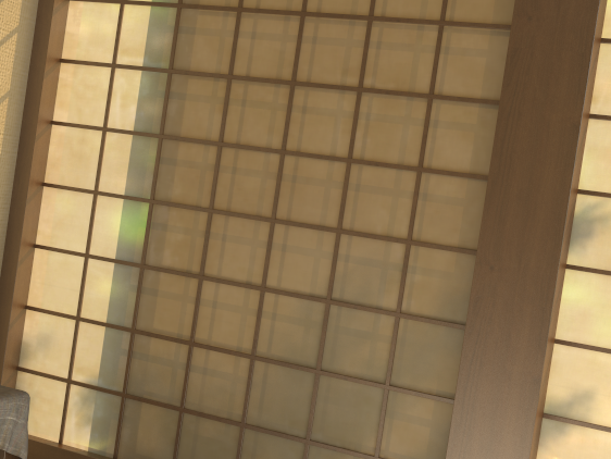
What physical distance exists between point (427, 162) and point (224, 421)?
119 cm

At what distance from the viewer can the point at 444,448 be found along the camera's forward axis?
3.23 m

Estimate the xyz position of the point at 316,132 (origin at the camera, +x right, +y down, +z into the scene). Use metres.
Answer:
(0.04, -0.35, 3.42)

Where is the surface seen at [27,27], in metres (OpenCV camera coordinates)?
(-1.08, -0.79, 3.73)

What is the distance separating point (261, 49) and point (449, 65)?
0.70 metres

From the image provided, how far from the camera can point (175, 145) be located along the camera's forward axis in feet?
11.9

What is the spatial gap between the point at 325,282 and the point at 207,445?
76 centimetres

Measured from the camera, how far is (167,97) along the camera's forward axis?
3.64m

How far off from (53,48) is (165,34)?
1.57 ft

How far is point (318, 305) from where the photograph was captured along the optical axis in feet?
11.2

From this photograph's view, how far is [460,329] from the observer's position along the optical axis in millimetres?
3213

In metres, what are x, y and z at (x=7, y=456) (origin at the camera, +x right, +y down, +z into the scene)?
(-0.92, 0.70, 2.96)

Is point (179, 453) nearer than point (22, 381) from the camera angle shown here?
Yes

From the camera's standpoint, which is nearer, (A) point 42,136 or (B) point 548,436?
(B) point 548,436

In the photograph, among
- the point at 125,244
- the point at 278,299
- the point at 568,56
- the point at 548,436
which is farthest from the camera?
the point at 125,244

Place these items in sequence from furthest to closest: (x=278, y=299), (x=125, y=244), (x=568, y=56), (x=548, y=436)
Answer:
(x=125, y=244)
(x=278, y=299)
(x=548, y=436)
(x=568, y=56)

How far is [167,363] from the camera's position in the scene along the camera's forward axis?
143 inches

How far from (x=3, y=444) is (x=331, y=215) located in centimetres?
132

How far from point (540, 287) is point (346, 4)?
1194 mm

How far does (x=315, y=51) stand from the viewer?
3.43 m

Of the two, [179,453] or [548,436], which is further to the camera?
[179,453]

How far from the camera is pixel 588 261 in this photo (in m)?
3.18

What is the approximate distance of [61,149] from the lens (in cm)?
382
